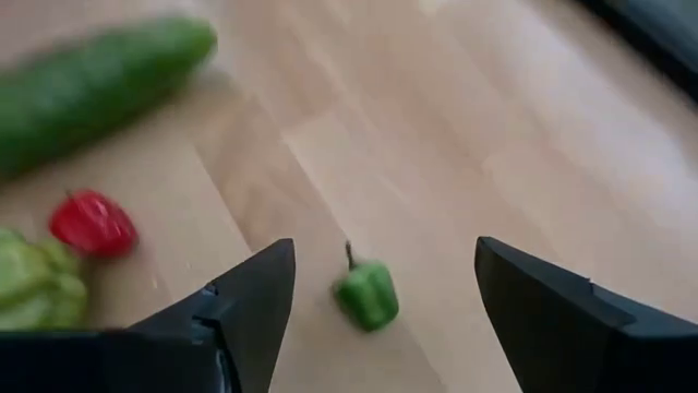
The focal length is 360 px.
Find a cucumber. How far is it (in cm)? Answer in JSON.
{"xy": [98, 81], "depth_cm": 19.0}
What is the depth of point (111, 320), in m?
0.181
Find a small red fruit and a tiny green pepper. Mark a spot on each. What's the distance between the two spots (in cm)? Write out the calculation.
Small red fruit: at (94, 223), depth ≈ 17.6 cm
Tiny green pepper: at (366, 295), depth ≈ 17.6 cm
Difference in the image plane ≈ 14.1 cm
Depth difference = 17.6 − 17.6 = 0.0 cm
Straight-line distance = √(difference in the image plane² + depth difference²) = √(14.1² + 0.0²) = 14.1 cm
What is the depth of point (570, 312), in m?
0.068
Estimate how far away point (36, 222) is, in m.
0.197
